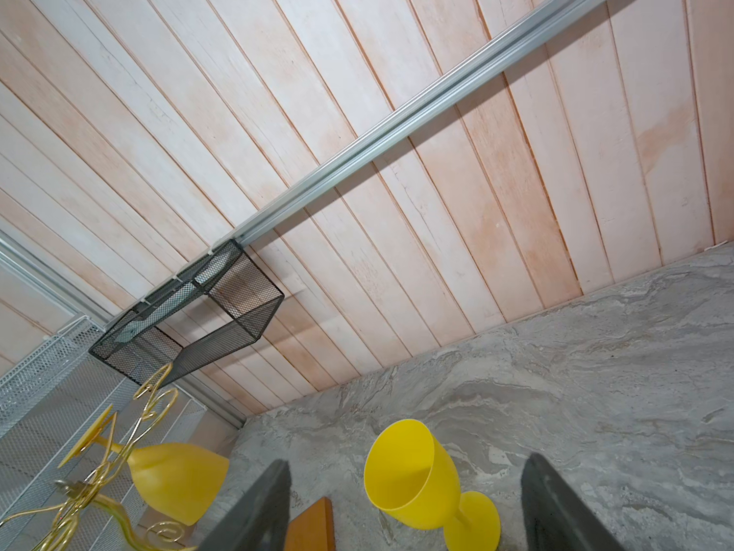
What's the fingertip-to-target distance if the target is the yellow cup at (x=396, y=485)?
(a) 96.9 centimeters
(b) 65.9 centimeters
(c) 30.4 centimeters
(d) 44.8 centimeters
c
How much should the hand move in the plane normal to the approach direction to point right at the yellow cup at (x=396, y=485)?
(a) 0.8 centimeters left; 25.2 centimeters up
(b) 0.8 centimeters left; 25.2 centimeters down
b
